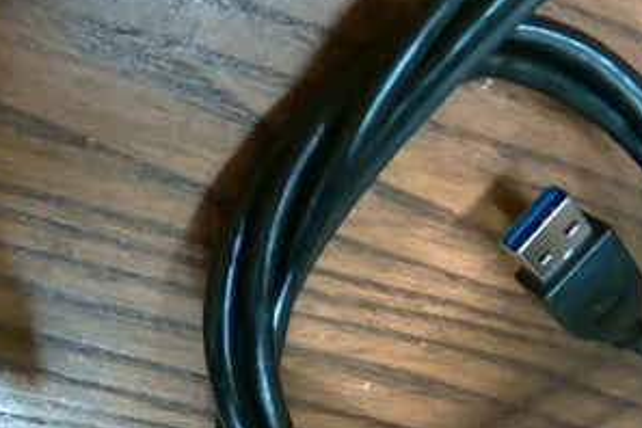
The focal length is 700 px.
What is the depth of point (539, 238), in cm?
11.1
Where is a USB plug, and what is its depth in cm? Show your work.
Position in the image: (578, 269)
Edges: (547, 309), (618, 238)
Span in pixels = sqrt((618 - 547)^2 + (309 - 238)^2) = 100 px
True span ≈ 1.6 cm
Depth = focal length * true span / span in pixels = 700 * 1.6 / 100 = 11.2 cm
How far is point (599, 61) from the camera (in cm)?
10.3
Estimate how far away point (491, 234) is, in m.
0.123
